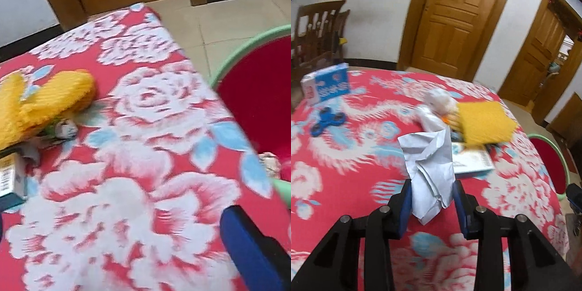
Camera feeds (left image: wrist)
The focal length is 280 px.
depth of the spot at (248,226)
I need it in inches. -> 3.8 inches.
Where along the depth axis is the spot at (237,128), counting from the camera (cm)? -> 21.0 centimeters.
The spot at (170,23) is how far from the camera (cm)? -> 149.2 centimeters.
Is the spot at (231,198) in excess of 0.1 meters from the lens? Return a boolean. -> True
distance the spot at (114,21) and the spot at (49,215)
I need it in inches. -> 13.0 inches.
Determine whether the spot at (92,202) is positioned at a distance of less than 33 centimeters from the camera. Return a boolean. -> True
